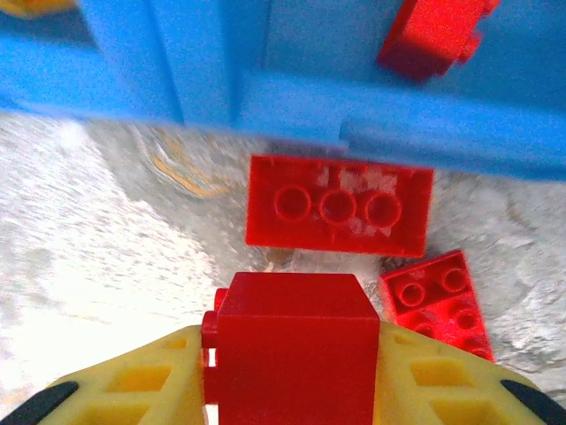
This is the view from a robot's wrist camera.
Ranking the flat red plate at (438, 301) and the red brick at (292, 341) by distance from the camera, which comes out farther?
The flat red plate

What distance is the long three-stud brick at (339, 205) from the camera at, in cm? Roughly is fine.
12 cm

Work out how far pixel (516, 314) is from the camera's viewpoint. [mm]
149 mm

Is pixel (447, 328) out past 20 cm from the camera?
No

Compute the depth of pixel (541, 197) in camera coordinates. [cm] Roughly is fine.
14 cm

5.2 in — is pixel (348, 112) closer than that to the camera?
Yes

